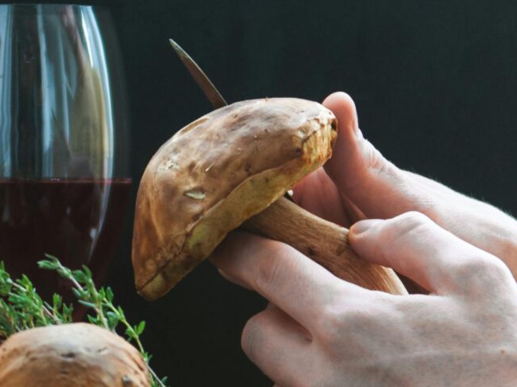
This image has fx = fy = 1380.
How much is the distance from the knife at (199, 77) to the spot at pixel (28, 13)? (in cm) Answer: 8.1 cm
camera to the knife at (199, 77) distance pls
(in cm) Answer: 52.7 cm
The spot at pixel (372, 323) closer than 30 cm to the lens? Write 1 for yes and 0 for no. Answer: 0
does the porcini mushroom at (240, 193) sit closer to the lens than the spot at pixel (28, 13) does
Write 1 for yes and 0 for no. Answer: 1
